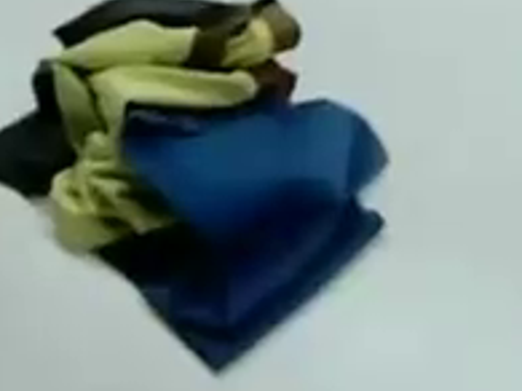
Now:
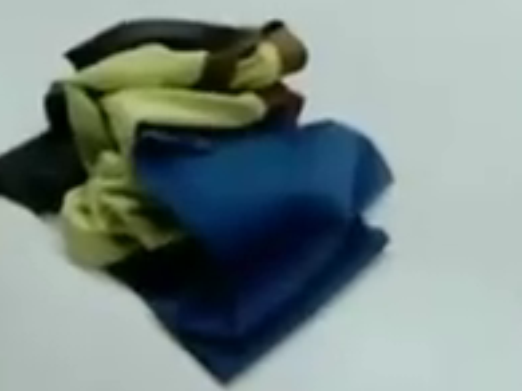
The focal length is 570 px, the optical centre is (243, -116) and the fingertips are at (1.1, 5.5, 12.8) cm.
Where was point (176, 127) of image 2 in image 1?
[166, 107]
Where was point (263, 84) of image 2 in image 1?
[255, 62]
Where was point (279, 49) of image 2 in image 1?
[271, 26]
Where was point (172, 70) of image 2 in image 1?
[161, 48]
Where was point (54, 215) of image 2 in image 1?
[43, 198]
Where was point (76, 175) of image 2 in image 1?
[64, 157]
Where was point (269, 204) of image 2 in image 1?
[262, 188]
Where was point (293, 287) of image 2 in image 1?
[287, 273]
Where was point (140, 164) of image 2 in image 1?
[129, 146]
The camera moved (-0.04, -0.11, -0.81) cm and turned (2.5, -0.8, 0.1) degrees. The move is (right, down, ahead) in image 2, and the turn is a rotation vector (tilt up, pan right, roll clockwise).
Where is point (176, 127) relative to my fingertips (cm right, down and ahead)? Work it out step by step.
In image 1: (166, 107)
Lens distortion: too large to triangulate
Depth by eye ~ 25.7 cm
Right of the camera ~ -3.3 cm
Down from the camera ~ 11.8 cm
Offset = (right, down, depth) - fingertips = (-3.3, 11.8, 25.7) - (1.1, 5.5, 12.8) = (-4.4, 6.3, 12.9) cm
Would the fingertips close on that exact spot? no
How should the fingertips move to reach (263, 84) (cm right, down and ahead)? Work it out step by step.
In image 1: (255, 62)
Lens distortion: small
Without the rotation = (255, 62) rotated by (-2.5, 0.8, -0.1) degrees = (264, 90)
Shift in y = 90 - 84 = 6 px, too small to triangulate
Depth by eye ~ 28.8 cm
Right of the camera ~ 1.0 cm
Down from the camera ~ 10.5 cm
Offset = (right, down, depth) - fingertips = (1.0, 10.5, 28.8) - (1.1, 5.5, 12.8) = (-0.1, 5.0, 16.0) cm
Would the fingertips close on that exact spot? no
